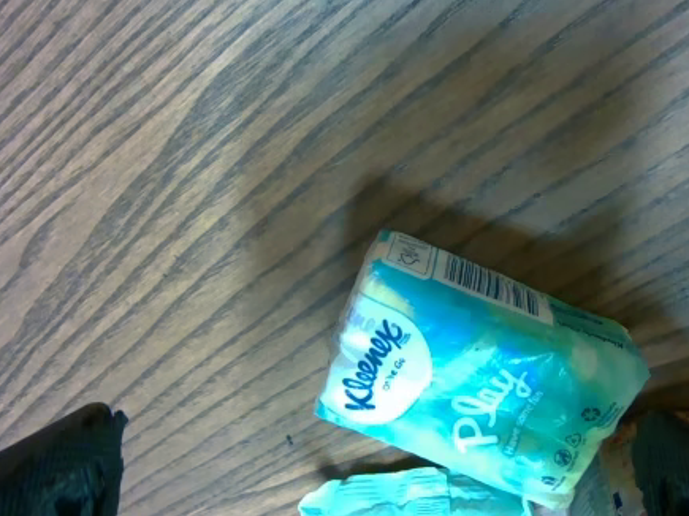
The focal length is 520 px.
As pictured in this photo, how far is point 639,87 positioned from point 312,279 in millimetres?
102

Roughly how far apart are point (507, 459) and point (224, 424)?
10.8 centimetres

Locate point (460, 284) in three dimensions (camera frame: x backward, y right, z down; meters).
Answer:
(-0.122, 0.028, 0.006)

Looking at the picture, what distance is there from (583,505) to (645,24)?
12.9cm

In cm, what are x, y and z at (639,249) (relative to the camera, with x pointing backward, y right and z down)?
(-13.1, 7.9, -0.2)

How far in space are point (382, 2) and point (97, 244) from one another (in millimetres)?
117

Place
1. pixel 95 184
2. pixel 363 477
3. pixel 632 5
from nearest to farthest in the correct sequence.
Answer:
pixel 632 5
pixel 95 184
pixel 363 477

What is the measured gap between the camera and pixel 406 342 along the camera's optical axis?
0.120 meters

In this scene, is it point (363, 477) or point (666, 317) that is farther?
point (363, 477)

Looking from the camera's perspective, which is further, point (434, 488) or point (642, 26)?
point (434, 488)

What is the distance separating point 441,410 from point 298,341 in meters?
0.060

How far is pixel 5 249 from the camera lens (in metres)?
0.182

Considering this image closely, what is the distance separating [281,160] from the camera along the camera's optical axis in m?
0.145

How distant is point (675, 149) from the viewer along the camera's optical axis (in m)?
0.119

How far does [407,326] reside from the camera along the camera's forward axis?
118 mm

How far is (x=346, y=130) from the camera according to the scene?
0.451 feet

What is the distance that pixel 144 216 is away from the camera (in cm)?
16.4

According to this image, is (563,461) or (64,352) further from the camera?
(64,352)

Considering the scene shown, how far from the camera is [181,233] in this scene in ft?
0.534

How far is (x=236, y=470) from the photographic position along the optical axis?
200 mm

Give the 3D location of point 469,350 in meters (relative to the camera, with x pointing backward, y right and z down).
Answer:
(-0.116, 0.029, 0.021)

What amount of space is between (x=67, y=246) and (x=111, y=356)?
0.141ft

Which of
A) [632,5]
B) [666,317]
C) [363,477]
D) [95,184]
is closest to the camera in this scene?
[632,5]
